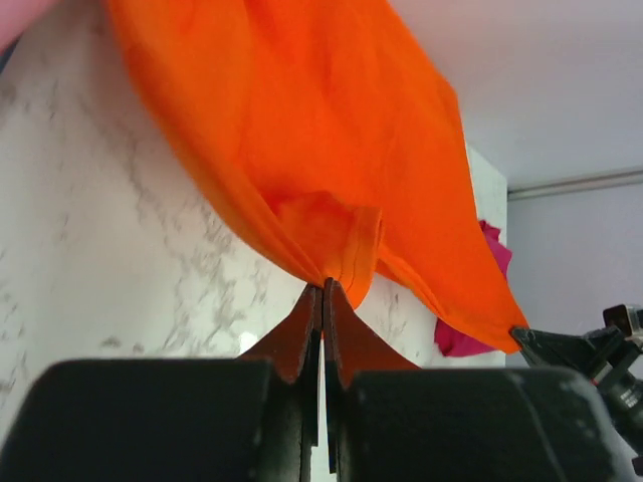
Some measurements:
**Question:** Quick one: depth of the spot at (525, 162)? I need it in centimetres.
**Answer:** About 79.2 centimetres from the camera.

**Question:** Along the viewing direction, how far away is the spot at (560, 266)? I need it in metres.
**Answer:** Its depth is about 0.829 metres.

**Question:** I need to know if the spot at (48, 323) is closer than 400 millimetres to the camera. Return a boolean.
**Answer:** true

